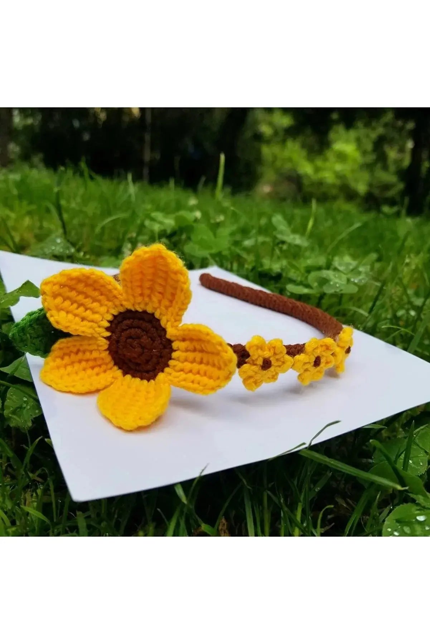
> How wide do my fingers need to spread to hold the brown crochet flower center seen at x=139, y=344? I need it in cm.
3.2
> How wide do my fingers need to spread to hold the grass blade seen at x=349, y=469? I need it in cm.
0.4
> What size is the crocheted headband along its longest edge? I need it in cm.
14.8
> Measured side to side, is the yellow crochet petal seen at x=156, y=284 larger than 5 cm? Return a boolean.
false
